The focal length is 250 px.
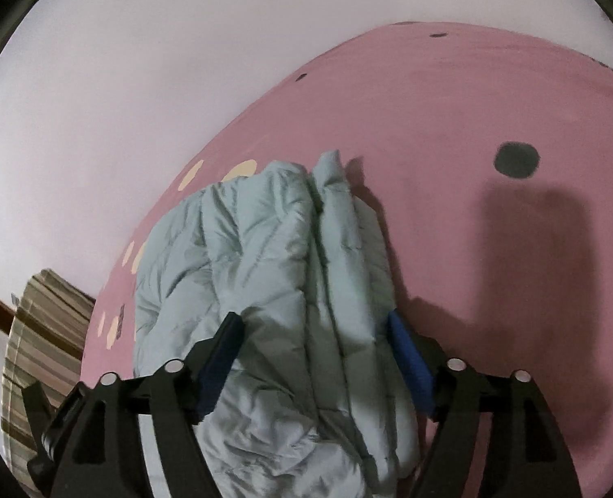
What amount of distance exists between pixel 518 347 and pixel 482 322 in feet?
0.090

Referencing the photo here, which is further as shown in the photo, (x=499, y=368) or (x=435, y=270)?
(x=435, y=270)

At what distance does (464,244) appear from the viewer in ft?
0.450

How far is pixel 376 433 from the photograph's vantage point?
0.091 m

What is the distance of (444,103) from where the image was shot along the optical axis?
8.16 inches

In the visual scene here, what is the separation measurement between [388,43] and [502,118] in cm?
40.8

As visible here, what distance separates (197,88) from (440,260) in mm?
779

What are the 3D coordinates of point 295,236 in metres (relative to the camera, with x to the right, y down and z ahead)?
(-0.007, -0.008, 0.151)

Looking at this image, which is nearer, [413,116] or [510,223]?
[510,223]

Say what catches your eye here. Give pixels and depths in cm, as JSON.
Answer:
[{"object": "pink cover", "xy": [455, 121], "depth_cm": 18.7}]

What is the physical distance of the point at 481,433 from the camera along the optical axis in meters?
0.076

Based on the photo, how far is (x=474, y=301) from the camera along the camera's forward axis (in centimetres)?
11.7

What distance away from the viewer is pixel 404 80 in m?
0.274

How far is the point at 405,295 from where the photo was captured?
14.6 cm

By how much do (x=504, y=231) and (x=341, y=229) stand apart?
0.350ft

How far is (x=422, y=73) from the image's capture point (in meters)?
0.260

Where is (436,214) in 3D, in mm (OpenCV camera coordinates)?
(92, -25, 160)

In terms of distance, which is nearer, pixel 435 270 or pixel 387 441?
pixel 387 441
